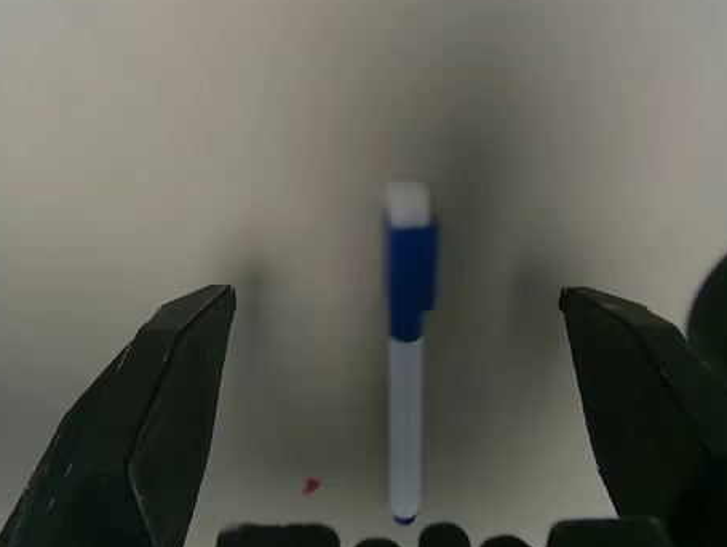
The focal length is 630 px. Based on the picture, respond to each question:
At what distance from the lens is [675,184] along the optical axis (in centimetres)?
16.6

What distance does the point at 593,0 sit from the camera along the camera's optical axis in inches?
5.48

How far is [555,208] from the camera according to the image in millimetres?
164

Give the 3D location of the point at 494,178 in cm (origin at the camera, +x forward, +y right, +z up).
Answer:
(15.7, 3.2, 2.3)

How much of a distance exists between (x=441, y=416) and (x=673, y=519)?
0.109 m

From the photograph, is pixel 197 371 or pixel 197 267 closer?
pixel 197 371

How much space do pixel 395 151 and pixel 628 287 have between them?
80 mm

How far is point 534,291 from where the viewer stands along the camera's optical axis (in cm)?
17.6

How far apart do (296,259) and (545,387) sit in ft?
0.289

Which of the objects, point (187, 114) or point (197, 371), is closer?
point (197, 371)

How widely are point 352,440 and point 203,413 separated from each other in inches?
3.66

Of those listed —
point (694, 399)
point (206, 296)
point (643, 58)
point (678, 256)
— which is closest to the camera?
point (694, 399)

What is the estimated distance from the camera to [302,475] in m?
0.198

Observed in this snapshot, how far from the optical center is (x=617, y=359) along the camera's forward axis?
0.105 m

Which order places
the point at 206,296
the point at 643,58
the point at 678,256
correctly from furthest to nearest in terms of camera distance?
the point at 678,256
the point at 643,58
the point at 206,296

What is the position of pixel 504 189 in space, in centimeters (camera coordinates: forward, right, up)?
(15.9, 3.5, 2.1)

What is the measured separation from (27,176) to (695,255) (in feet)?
0.566

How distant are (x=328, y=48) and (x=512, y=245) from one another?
70 millimetres

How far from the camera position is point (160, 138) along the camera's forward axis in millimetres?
140

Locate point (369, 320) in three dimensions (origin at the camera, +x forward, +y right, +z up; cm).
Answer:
(17.3, 0.2, -1.3)

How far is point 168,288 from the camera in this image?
159mm

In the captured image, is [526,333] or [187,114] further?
[526,333]

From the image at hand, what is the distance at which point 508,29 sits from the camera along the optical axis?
140mm
